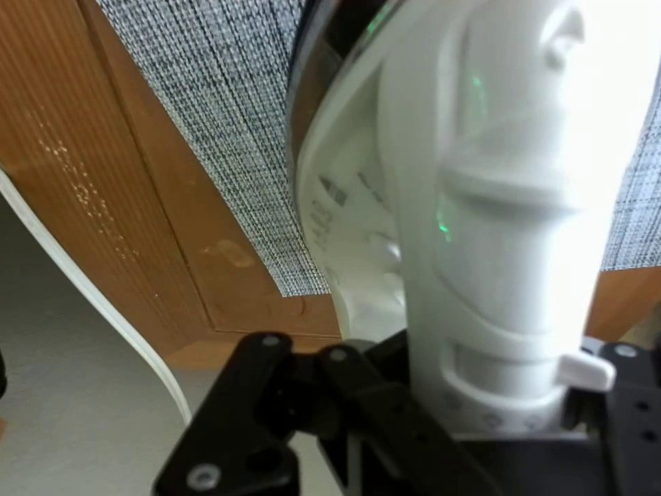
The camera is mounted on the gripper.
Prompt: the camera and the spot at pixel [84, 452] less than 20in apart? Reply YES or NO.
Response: NO

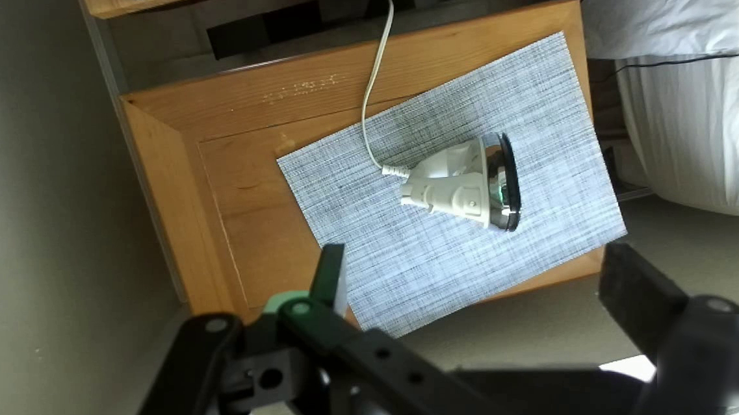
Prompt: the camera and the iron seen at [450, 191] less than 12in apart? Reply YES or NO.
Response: NO

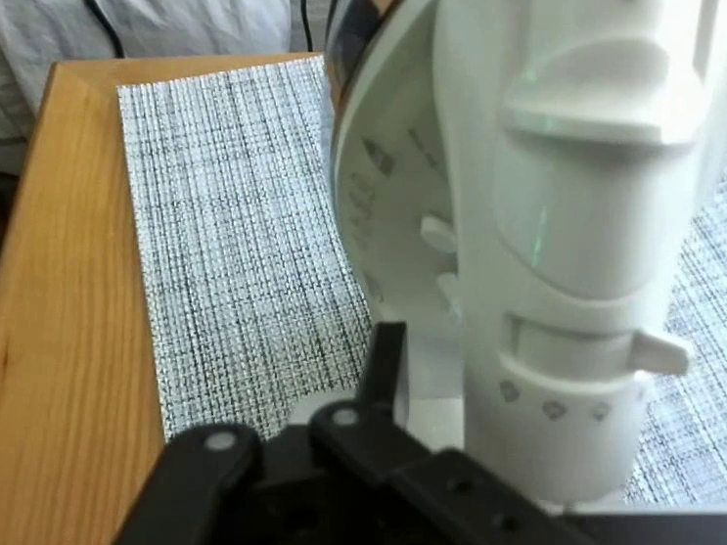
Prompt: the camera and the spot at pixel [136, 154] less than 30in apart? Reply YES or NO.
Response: YES

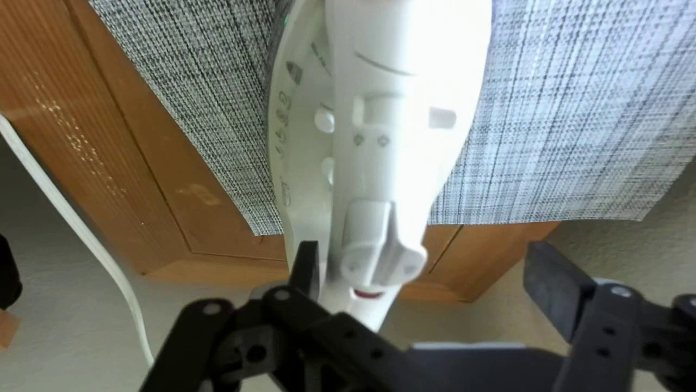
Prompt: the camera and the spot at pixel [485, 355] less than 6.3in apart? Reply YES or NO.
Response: YES

